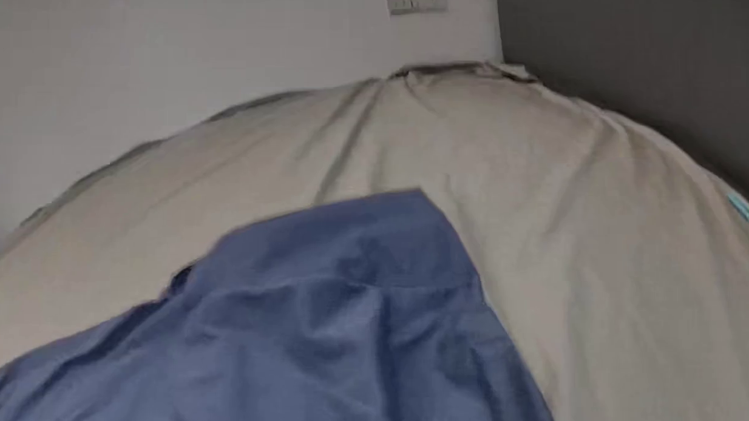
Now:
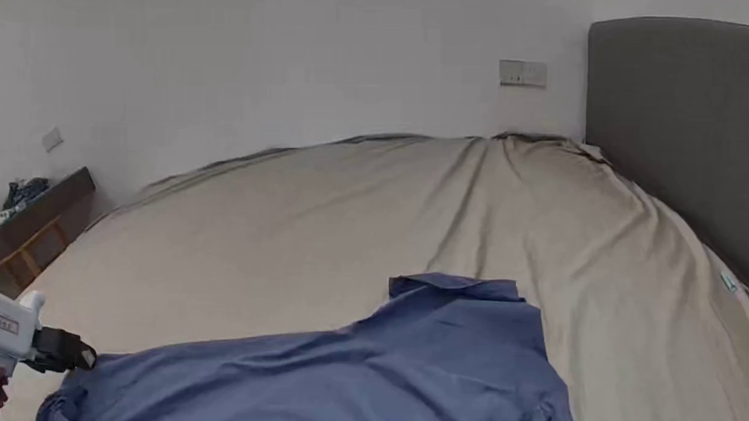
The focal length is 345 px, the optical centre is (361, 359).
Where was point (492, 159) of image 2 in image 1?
[389, 96]
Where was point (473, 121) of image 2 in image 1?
[366, 64]
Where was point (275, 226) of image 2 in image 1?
[99, 249]
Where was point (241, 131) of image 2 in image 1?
[102, 138]
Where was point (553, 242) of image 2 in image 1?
[493, 179]
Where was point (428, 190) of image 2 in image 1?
[297, 146]
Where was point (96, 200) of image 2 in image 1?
out of view
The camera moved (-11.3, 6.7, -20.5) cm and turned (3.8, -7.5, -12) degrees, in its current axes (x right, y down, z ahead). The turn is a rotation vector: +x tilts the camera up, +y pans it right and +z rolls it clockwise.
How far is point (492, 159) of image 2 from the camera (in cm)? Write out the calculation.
Match in image 1: (389, 96)
Lens distortion: too large to triangulate
Depth by eye: about 82.7 cm
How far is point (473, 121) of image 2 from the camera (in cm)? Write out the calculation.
Match in image 1: (366, 64)
Lens distortion: too large to triangulate
Depth by eye: about 102.8 cm
